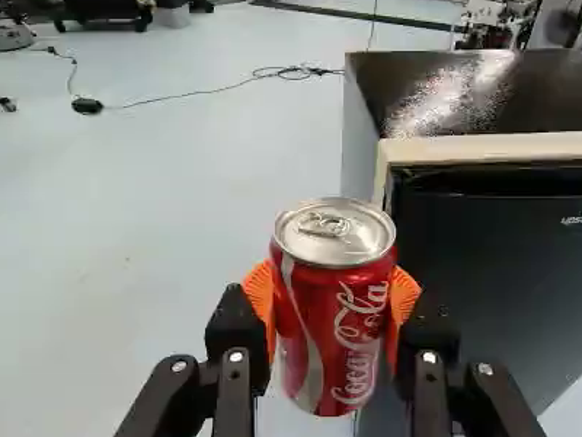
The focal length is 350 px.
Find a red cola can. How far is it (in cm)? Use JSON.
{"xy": [332, 246], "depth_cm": 15.0}
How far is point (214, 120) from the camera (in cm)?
208.8
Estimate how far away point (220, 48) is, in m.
3.172
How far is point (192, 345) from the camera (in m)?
1.006
